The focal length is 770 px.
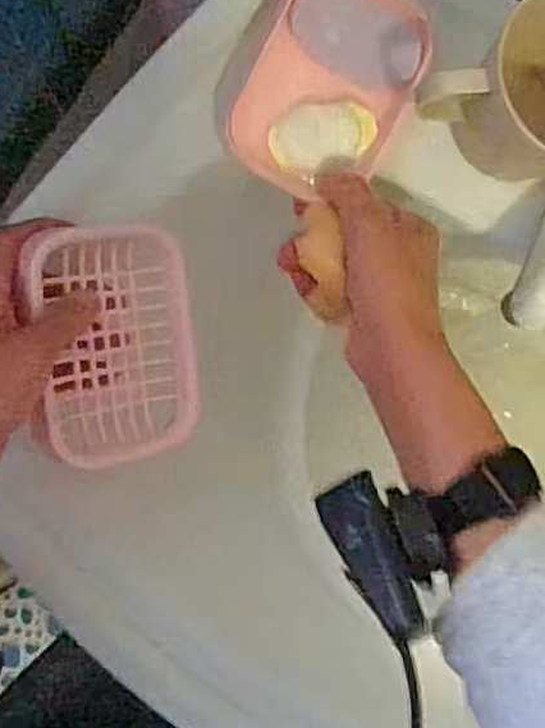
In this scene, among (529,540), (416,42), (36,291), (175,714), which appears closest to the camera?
(529,540)

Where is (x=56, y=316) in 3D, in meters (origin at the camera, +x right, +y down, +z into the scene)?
(-0.111, -0.025, 0.406)

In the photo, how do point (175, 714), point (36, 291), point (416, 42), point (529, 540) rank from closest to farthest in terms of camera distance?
point (529, 540)
point (36, 291)
point (416, 42)
point (175, 714)

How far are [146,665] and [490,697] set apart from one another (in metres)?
0.227

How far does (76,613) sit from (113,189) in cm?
24.3

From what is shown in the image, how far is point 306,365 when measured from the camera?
54.5 centimetres

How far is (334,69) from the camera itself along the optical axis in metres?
0.427

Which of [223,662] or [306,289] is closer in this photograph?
[306,289]

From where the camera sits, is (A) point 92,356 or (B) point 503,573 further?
(A) point 92,356

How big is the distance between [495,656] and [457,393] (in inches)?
4.47

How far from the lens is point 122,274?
42.3 cm

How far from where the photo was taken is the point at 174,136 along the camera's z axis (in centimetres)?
44.0

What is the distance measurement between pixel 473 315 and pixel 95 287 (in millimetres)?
289

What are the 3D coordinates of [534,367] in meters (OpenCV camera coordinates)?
(0.195, 0.002, 0.570)

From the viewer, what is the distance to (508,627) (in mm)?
313

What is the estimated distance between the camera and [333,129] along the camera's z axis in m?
0.431

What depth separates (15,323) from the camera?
37.6 cm

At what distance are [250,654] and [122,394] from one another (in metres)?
0.188

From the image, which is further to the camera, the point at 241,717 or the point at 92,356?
the point at 241,717

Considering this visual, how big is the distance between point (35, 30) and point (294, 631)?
451 mm

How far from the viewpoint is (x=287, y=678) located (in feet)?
1.622

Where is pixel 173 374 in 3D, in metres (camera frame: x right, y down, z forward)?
(-0.055, 0.005, 0.437)

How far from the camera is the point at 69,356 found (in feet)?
1.350
